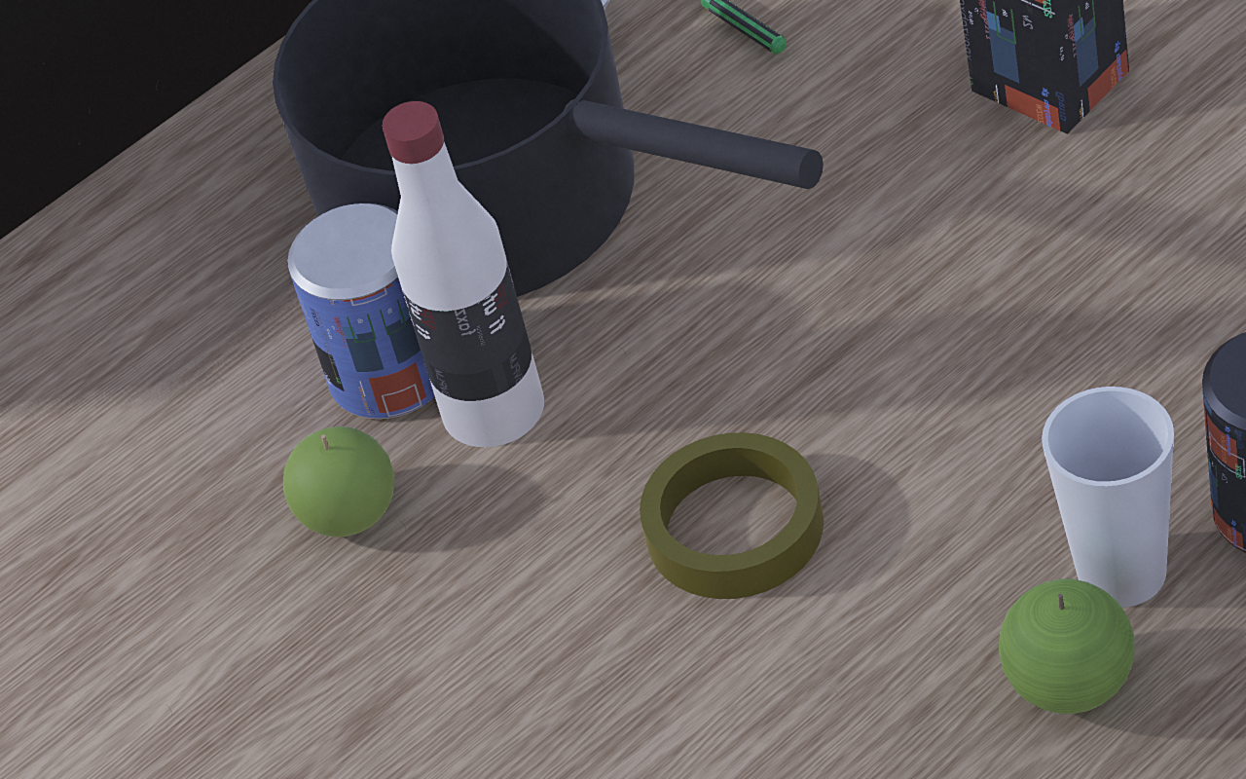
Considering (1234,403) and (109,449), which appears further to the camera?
(109,449)

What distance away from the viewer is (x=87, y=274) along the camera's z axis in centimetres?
225.2

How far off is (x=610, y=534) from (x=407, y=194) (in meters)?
0.23

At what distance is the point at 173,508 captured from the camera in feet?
6.93

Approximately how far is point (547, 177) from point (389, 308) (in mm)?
131

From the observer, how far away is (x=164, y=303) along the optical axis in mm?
2224

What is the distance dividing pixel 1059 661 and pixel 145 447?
581 millimetres

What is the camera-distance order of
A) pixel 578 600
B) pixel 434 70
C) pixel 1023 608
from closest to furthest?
pixel 1023 608 → pixel 578 600 → pixel 434 70

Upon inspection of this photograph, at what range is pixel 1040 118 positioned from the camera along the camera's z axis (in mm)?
2200

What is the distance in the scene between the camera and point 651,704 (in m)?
1.96

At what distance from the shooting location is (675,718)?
6.407ft

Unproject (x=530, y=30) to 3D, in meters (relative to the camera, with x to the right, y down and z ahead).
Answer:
(-0.057, -0.220, 2.263)

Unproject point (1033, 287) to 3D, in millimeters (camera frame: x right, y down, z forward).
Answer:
(235, -58, 2115)

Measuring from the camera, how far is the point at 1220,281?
2.09 m

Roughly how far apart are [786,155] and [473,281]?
184 mm

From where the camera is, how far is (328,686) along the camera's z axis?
6.583 feet

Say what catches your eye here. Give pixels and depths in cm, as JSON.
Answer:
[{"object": "bottle", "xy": [458, 290], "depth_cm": 200.8}]

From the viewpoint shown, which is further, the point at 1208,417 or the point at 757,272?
the point at 757,272
